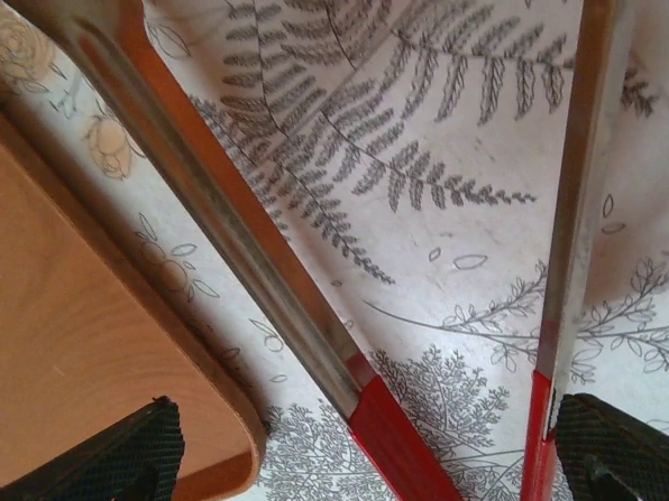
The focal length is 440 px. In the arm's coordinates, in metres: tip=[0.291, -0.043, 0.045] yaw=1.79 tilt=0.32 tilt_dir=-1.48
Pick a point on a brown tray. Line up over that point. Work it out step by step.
Brown tray: pixel (93, 344)
Going straight down, the gripper lands at: (408, 331)
Offset right in the picture ≈ -0.126 m
Offset up in the picture ≈ -0.027 m
Picture right, in the arm's axes = (cos(yaw), sin(yaw)) = (cos(1.79), sin(1.79)) = (-0.217, 0.976)
Picture up, in the arm's axes = (-sin(yaw), cos(yaw)) = (-0.976, -0.217)
Move = offset right × picture right + offset up × picture up = -0.126 × (-0.217, 0.976) + (-0.027) × (-0.976, -0.217) = (0.054, -0.117) m
New position = tip + move = (0.291, -0.043) + (0.054, -0.117) = (0.345, -0.160) m
Length of the move = √(0.054² + (-0.117)²) = 0.129 m
Already lined up (within 0.02 m)? 0.129 ≥ 0.02, so no
